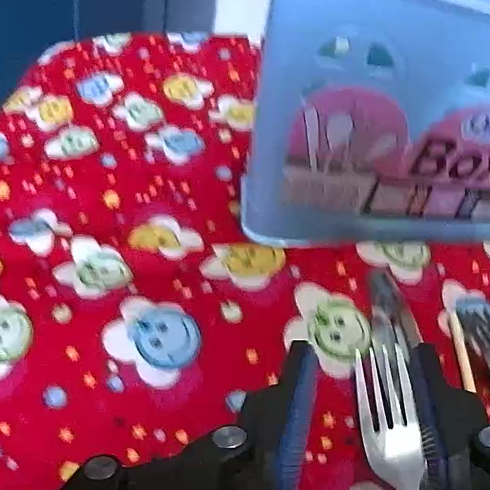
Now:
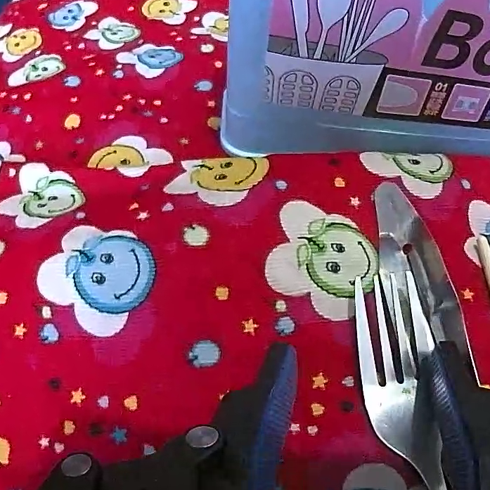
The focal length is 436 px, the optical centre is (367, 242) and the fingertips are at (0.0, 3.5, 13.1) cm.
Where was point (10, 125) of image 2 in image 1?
[54, 196]
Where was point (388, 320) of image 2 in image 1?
[380, 377]
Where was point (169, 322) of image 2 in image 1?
[211, 377]
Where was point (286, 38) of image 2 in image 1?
[301, 156]
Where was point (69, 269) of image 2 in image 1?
[130, 334]
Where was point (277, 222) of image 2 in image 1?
[293, 302]
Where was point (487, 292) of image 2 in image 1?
[455, 357]
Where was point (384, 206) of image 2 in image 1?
[376, 289]
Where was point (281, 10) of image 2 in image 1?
[298, 135]
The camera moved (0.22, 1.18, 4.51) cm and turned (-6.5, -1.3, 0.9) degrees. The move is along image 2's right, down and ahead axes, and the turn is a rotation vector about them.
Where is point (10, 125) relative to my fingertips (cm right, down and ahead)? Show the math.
In image 1: (54, 196)
Lens distortion: too large to triangulate
Depth by eye ~ 15.6 cm
Right of the camera ~ -17.7 cm
Down from the camera ~ -5.8 cm
Offset = (right, down, depth) - fingertips = (-17.7, -5.8, 15.6) - (0.0, 3.5, 13.1) = (-17.7, -9.3, 2.5) cm
If I closed now, would that point be between the fingertips? no
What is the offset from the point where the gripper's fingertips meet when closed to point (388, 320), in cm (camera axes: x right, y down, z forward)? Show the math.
In image 1: (380, 377)
Lens distortion: small
Without the rotation = (380, 377) rotated by (6.5, 1.3, -0.9) degrees = (391, 324)
Shift in y = 324 - 320 = 4 px, too small to triangulate
Depth by eye ~ 13.3 cm
Right of the camera = (x - centre x) * depth / focal length = (388 - 367) * 13.3 / 436 = 0.6 cm
Down from the camera = (y - centre y) * depth / focal length = (320 - 242) * 13.3 / 436 = 2.4 cm
Offset = (right, down, depth) - fingertips = (0.6, 2.4, 13.3) - (0.0, 3.5, 13.1) = (0.6, -1.1, 0.2) cm
If I closed now, would that point be between the fingertips? maybe
